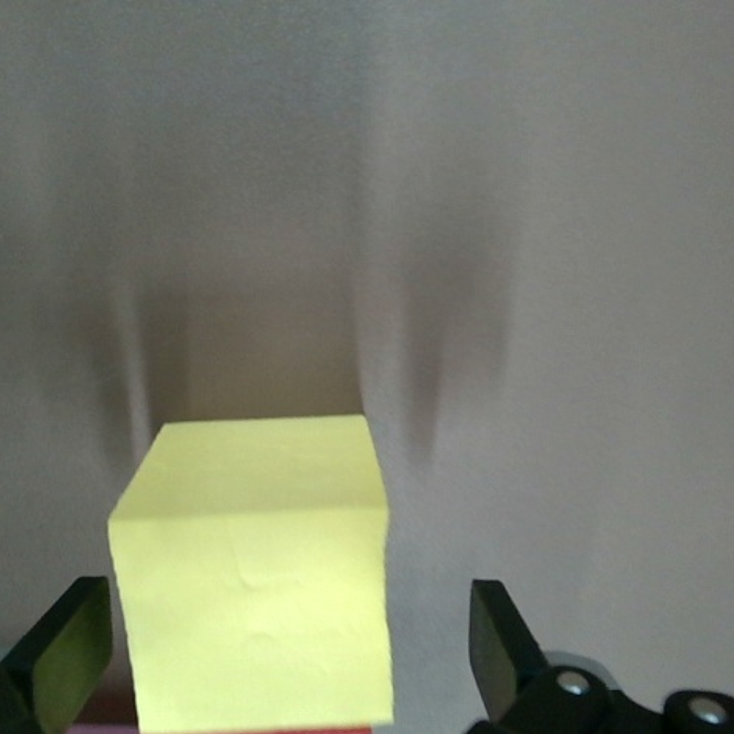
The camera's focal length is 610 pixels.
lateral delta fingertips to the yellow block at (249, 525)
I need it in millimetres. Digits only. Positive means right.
-6
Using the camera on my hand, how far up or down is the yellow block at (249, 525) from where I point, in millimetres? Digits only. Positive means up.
35
